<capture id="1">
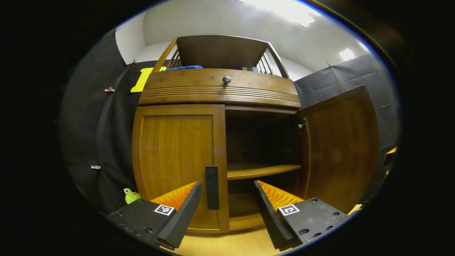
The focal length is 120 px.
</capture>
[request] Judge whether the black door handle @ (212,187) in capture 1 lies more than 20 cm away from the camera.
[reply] yes
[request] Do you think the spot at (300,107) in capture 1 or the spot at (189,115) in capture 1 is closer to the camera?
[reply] spot at (189,115) in capture 1
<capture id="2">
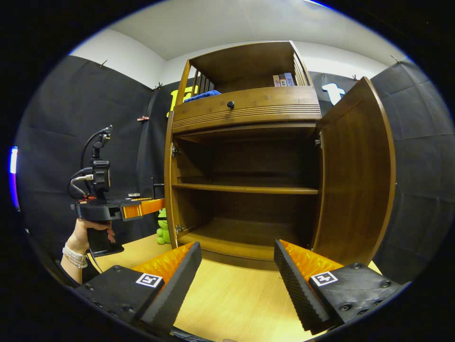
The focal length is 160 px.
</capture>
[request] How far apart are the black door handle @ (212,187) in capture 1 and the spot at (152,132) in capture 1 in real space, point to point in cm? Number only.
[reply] 23.8
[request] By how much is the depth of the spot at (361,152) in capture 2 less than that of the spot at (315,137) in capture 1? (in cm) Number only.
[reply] 12.3
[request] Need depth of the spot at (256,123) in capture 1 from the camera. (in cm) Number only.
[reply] 54.6
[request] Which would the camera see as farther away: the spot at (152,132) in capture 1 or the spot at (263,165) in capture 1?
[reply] spot at (263,165) in capture 1
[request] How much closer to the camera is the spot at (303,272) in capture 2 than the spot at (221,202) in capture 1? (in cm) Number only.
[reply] 20.0
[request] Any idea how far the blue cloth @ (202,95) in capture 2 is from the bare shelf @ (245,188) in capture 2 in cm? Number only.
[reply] 48.1
